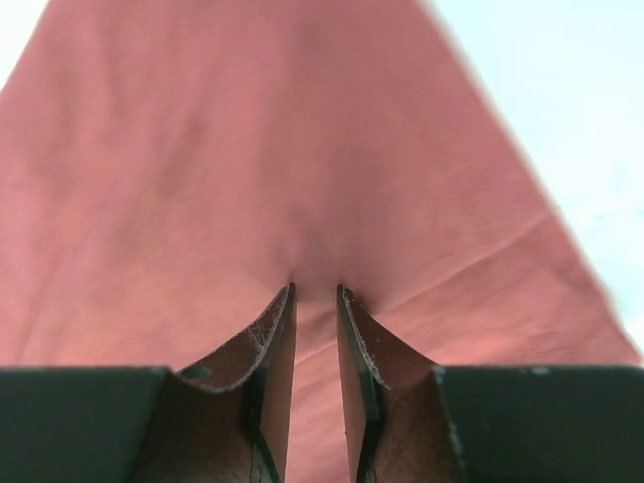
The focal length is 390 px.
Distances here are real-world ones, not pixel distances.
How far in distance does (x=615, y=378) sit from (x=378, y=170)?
112 mm

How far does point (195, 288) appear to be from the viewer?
165mm

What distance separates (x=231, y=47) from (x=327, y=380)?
135 mm

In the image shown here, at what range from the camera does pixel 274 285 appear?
159mm

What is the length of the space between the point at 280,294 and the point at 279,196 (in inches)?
1.44

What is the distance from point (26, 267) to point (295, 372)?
128 millimetres

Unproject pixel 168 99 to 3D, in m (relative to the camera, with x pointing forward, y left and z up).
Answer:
(0.140, 0.054, 0.051)

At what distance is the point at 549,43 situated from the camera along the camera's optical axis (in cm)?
11.9

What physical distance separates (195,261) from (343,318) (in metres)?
0.073

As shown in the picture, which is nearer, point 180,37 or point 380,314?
point 180,37

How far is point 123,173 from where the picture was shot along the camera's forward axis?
15.2cm

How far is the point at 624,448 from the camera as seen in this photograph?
3.0cm

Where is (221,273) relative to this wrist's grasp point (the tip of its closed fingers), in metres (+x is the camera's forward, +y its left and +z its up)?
(0.012, 0.038, 0.008)

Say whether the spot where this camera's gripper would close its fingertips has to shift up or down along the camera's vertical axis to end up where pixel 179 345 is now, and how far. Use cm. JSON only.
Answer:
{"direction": "down", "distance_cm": 2.6}

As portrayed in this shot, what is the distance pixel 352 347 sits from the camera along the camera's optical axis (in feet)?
0.292

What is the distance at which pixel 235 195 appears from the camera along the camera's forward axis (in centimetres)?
14.9

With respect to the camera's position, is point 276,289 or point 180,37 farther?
point 276,289

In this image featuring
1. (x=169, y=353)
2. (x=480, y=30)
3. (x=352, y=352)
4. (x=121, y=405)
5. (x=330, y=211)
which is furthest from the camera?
(x=169, y=353)

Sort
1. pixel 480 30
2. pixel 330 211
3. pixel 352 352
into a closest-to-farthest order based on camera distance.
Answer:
pixel 352 352
pixel 480 30
pixel 330 211

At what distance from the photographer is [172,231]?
158mm

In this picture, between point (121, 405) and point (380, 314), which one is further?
point (380, 314)

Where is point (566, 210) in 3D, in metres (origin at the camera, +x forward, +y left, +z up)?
(0.134, -0.084, 0.011)

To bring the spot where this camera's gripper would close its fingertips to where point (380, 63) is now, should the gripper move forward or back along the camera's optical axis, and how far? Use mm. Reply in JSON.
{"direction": "back", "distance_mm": 22}

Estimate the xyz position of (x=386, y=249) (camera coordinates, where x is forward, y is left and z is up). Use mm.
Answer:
(147, -25, -2)

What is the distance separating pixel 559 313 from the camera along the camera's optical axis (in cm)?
14.6

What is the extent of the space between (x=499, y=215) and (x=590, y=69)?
0.051 m

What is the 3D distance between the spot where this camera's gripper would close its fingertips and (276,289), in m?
0.019
